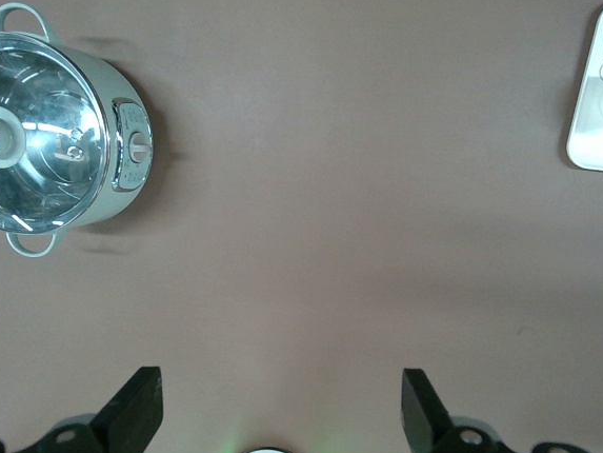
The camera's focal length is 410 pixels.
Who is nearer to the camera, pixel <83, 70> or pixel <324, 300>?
Pixel <83, 70> is closest.

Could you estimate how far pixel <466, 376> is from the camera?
Roughly 25 inches.

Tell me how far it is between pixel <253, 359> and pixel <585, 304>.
That's roughly 21 inches.

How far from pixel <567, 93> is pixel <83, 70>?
I get 25 inches.

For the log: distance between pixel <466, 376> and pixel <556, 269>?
About 9 inches apart.

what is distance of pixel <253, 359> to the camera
Roughly 26 inches.

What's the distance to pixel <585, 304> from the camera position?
24 inches or so.

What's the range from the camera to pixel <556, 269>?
About 24 inches.

